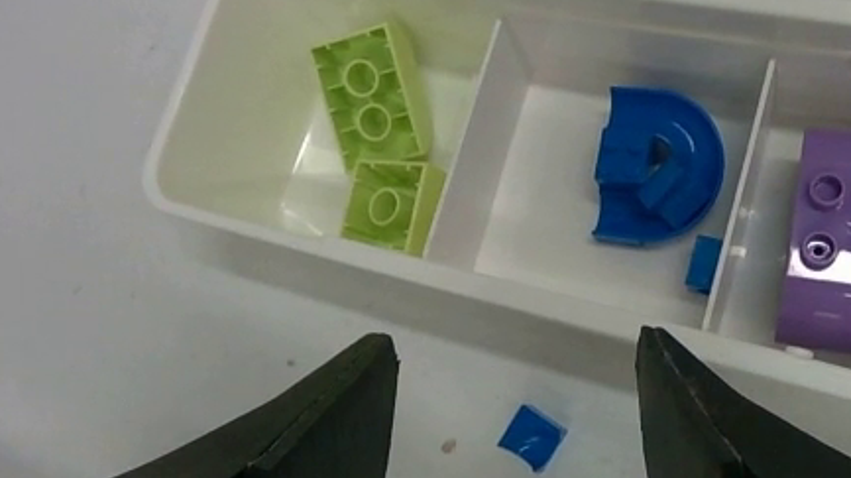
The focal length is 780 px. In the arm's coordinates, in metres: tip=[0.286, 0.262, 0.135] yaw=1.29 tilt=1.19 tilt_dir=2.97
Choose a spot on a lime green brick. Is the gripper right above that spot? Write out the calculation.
Lime green brick: pixel (370, 73)
Where the gripper would land: (623, 403)
Error right in the picture: about -0.082 m
Error up in the picture: about 0.118 m
Picture right, in the arm's axes = (cos(yaw), sin(yaw)) = (cos(1.29), sin(1.29)) = (0.277, 0.961)
Picture up, in the arm's axes = (-sin(yaw), cos(yaw)) = (-0.961, 0.277)
Move = error right * picture right + error up * picture up = -0.082 * (0.277, 0.961) + 0.118 * (-0.961, 0.277) = (-0.136, -0.046) m
Target = tip + move = (0.286, 0.262) + (-0.136, -0.046) = (0.150, 0.216) m
Length of the move = sqrt((-0.136)^2 + (-0.046)^2) = 0.144 m
Lined up (within 0.02 m)? 0.144 >= 0.02, so no
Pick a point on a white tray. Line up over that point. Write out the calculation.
White tray: pixel (523, 44)
Where the gripper would land: (623, 403)
Error right in the picture: about -0.022 m
Error up in the picture: about 0.116 m
Picture right, in the arm's axes = (cos(yaw), sin(yaw)) = (cos(1.29), sin(1.29)) = (0.277, 0.961)
Picture up, in the arm's axes = (-sin(yaw), cos(yaw)) = (-0.961, 0.277)
Move = error right * picture right + error up * picture up = -0.022 * (0.277, 0.961) + 0.116 * (-0.961, 0.277) = (-0.118, 0.011) m
Target = tip + move = (0.286, 0.262) + (-0.118, 0.011) = (0.168, 0.273) m
Length of the move = sqrt((-0.118)^2 + 0.011^2) = 0.119 m
Lined up to begin with (within 0.02 m)? 0.119 >= 0.02, so no
